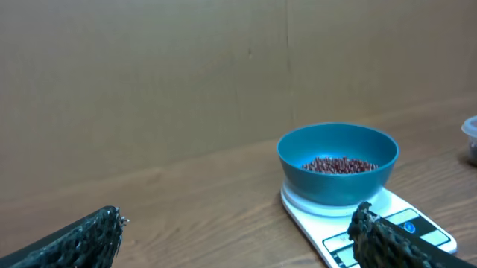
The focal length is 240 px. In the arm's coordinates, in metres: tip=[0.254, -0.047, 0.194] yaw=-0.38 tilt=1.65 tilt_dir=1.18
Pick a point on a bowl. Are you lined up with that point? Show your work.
Bowl: at (336, 175)
Spot straight below the gripper: below the image
Error right in the image ≈ 0.105 m
Error up in the image ≈ 0.179 m
Image right, in the arm's axes = (cos(yaw), sin(yaw)) = (cos(-0.38), sin(-0.38)) = (0.929, -0.371)
Image up, in the arm's axes = (-sin(yaw), cos(yaw)) = (0.371, 0.929)
Move = error right × image right + error up × image up = 0.105 × (0.929, -0.371) + 0.179 × (0.371, 0.929) = (0.164, 0.127) m
Goal = tip + move = (0.254, -0.047) + (0.164, 0.127) = (0.418, 0.080) m
Distance to move = √(0.164² + 0.127²) = 0.207 m
Lined up (within 0.02 m)? 0.207 ≥ 0.02, so no
